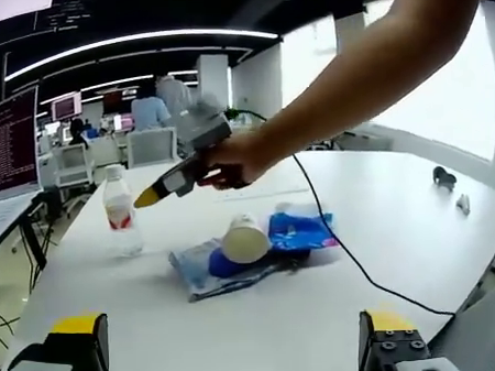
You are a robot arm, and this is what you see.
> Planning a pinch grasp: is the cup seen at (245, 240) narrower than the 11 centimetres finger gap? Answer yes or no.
Yes.
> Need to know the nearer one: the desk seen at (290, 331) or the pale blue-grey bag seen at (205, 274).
The desk.
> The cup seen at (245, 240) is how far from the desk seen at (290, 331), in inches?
6.3 inches.
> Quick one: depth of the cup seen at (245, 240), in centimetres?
37.2 centimetres.
